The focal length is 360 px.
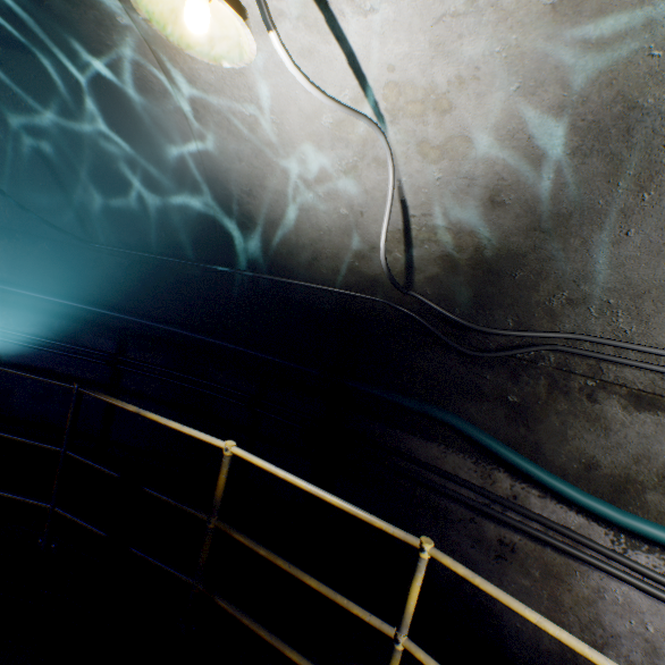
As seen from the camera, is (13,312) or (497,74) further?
(13,312)

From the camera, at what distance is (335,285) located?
345 cm

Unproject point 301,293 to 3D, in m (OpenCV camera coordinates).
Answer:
(-0.30, -0.39, 3.61)

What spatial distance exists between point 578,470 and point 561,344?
914 mm

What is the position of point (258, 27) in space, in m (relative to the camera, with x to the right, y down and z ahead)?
(-0.44, -1.82, 2.19)

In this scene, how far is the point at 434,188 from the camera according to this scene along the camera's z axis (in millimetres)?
2562

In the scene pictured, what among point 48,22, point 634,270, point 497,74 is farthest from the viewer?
point 48,22

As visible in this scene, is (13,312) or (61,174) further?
(13,312)

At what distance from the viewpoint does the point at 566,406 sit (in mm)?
2601

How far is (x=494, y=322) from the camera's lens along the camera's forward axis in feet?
9.20

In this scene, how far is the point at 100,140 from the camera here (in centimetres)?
341

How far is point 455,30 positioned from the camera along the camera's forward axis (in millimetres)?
1789

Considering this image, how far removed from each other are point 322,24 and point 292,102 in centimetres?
59

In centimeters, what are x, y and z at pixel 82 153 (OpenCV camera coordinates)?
(-237, -170, 354)

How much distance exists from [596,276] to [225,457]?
2682 mm

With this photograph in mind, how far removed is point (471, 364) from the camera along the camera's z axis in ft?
9.71

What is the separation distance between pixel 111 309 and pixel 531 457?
434 cm

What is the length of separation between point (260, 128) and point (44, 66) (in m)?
1.82

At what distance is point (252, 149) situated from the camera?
9.91 ft

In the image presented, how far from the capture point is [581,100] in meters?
1.80

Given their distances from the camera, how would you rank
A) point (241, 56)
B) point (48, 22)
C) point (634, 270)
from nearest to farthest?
point (241, 56)
point (634, 270)
point (48, 22)

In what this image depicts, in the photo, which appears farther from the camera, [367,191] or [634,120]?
[367,191]

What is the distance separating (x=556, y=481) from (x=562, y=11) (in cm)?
271
